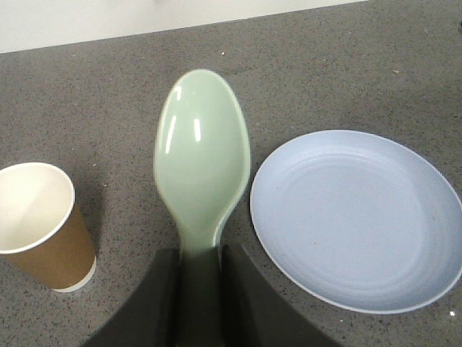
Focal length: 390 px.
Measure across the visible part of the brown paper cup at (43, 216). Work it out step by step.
Real size ~ 8.4 cm
Endpoints: (15, 265), (67, 176)
Apparent size = sqrt((67 - 15)**2 + (265 - 176)**2) = 103 px
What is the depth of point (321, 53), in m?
0.62
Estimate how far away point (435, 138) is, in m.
0.51
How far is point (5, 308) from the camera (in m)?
0.41
